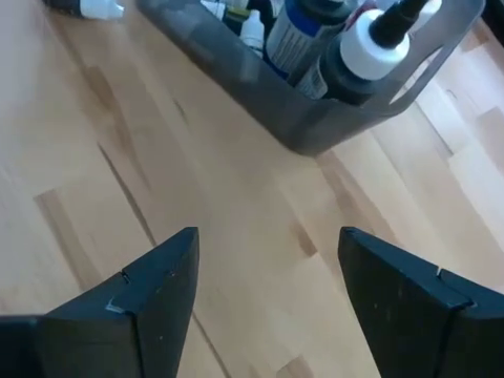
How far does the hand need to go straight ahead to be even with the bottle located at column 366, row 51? Around 6.5 centimeters.
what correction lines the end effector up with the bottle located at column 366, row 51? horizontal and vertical 4.2 centimeters to the right; 6.0 centimeters up.
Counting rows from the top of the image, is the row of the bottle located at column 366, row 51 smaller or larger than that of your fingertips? Smaller.
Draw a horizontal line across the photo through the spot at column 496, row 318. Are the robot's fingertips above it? Yes.
